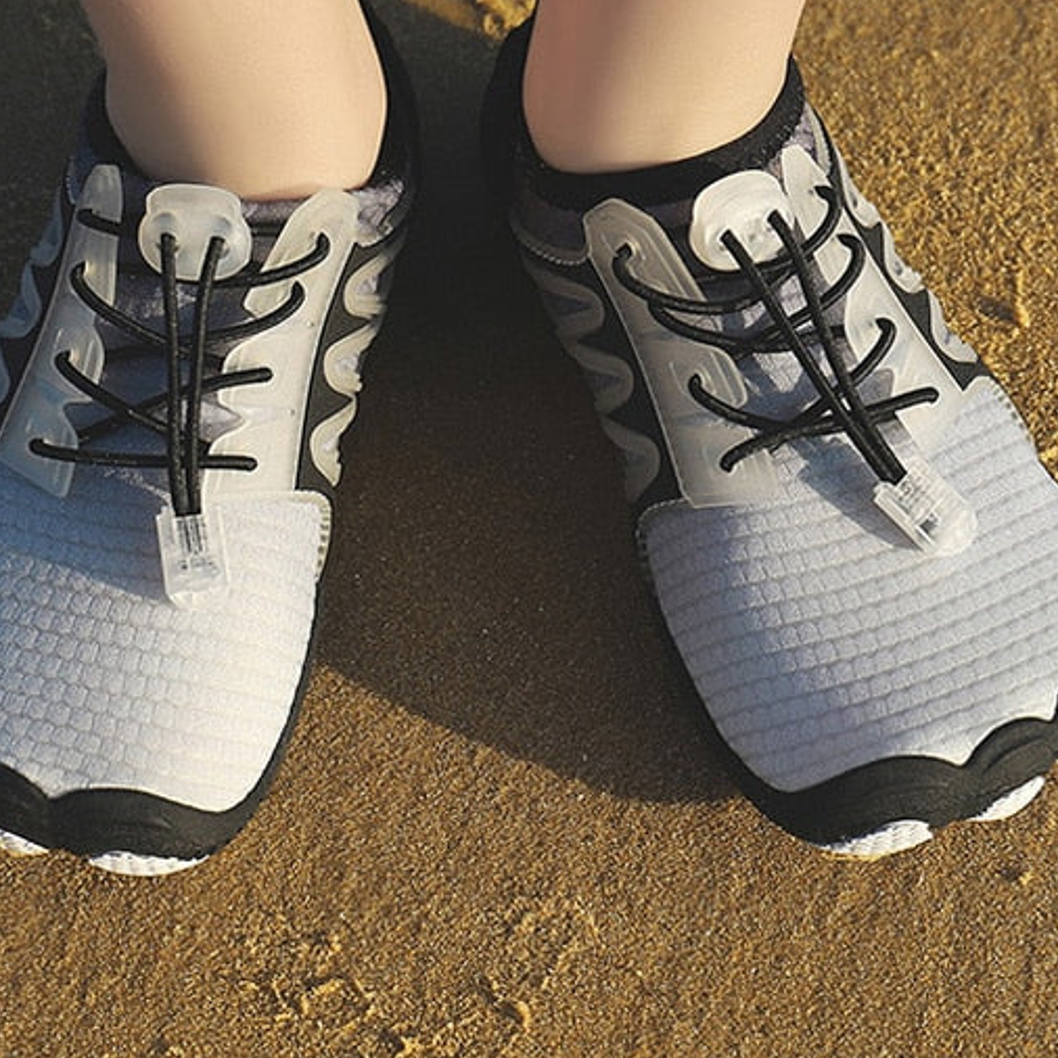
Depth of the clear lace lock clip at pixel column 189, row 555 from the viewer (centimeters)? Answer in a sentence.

From the lens, the clear lace lock clip at pixel column 189, row 555 is about 58.6 centimeters away.

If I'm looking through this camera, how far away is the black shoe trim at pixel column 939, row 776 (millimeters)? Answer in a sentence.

The black shoe trim at pixel column 939, row 776 has a depth from the camera of 573 millimeters.

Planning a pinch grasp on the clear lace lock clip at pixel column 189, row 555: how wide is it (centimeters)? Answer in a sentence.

For the clear lace lock clip at pixel column 189, row 555, the width is 1.4 centimeters.

